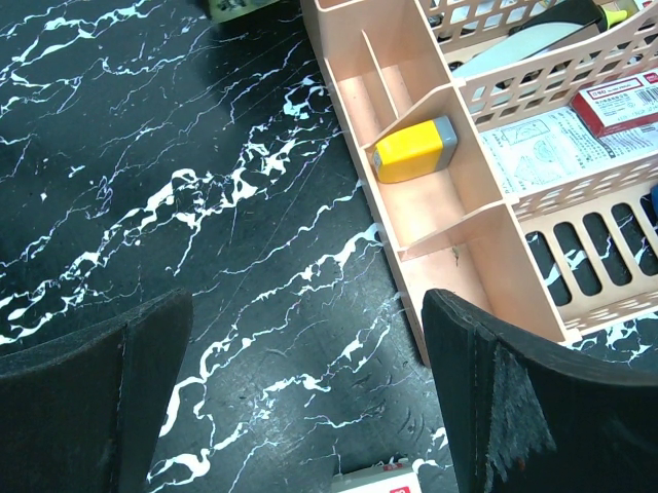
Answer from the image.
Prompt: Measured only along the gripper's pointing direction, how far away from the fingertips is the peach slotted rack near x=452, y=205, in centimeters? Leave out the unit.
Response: 12.7

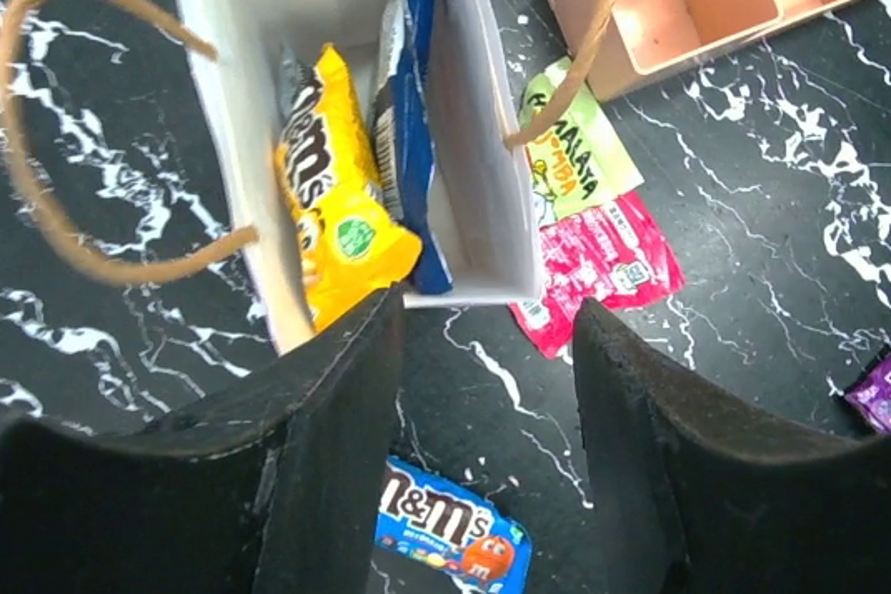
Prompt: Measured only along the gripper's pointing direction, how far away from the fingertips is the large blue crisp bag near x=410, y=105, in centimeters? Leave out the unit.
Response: 9.1

